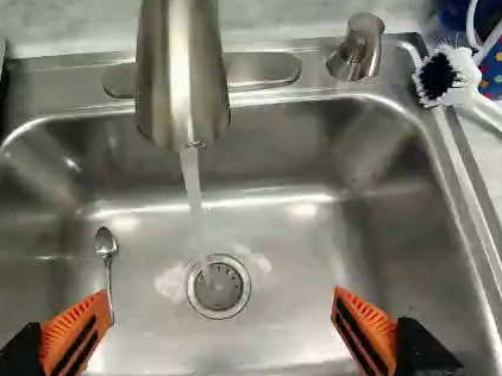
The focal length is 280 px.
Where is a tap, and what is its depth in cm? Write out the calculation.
Location: (181, 87)
Edge pixels: (138, 41), (220, 41)
Size in the image = 220 - 138 = 82 px
Actual size ≈ 4.0 cm
Depth = focal length · actual size / size in the image = 280 · 4.0 / 82 = 13.7 cm
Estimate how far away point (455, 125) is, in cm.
33.9
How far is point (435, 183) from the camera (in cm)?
32.8
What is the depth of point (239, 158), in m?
0.451
